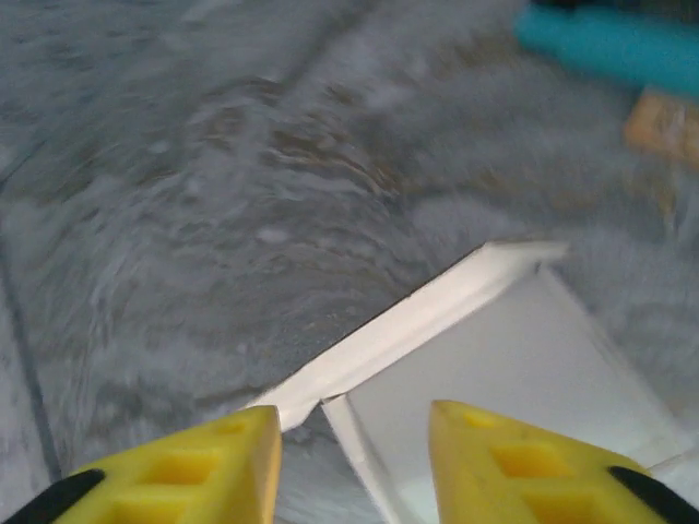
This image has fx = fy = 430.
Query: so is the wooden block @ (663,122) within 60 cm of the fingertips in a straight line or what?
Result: yes
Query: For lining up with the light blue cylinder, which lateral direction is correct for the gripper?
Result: right
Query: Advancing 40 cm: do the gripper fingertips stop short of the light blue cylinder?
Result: no
